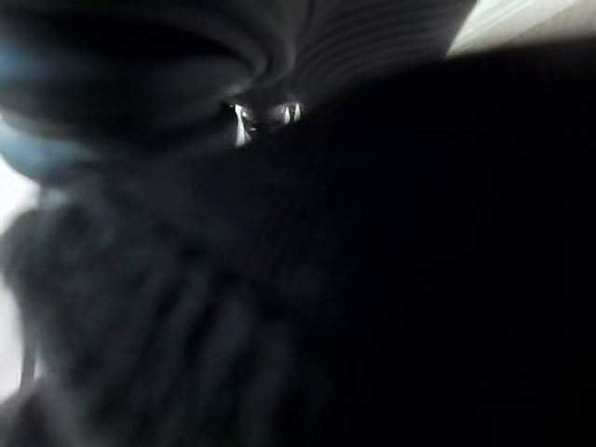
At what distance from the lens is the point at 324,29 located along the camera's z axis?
0.378 ft

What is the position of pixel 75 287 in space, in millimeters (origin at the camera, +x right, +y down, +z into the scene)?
(-44, 10, 62)

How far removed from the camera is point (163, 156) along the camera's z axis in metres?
0.097

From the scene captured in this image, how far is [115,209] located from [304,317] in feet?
0.164

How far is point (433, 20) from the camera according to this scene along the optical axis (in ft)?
0.395

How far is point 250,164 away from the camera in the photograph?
0.215 feet

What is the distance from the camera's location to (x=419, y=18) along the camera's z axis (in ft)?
0.389

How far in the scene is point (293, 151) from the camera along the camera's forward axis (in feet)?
0.213

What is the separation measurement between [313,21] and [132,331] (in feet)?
0.393

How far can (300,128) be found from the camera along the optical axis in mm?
66

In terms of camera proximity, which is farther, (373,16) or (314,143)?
(373,16)

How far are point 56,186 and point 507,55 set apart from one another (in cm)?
12.7

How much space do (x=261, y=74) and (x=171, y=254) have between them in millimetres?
67

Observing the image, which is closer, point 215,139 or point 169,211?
point 169,211

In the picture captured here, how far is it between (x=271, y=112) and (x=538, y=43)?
0.260 ft

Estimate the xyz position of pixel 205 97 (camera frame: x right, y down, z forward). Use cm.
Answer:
(-2.5, -4.5, 9.4)

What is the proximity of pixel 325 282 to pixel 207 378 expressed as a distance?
0.085 feet

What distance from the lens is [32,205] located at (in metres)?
0.082

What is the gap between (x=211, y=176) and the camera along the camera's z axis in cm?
6.6

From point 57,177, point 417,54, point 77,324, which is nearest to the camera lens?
point 77,324

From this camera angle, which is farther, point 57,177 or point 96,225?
point 57,177

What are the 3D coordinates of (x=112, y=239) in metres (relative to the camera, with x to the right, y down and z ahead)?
(-0.038, 0.000, 0.066)

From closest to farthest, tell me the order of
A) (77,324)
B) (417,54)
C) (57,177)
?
(77,324), (57,177), (417,54)
